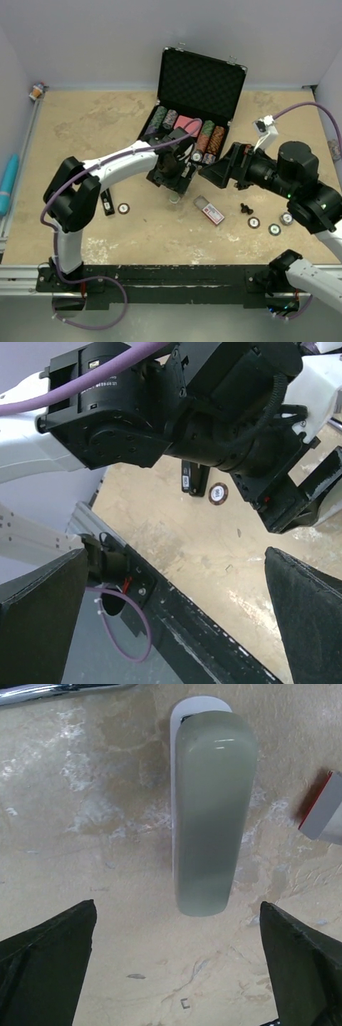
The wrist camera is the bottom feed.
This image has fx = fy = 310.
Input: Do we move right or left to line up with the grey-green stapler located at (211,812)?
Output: right
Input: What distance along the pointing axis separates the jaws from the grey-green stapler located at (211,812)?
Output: roughly 10 millimeters
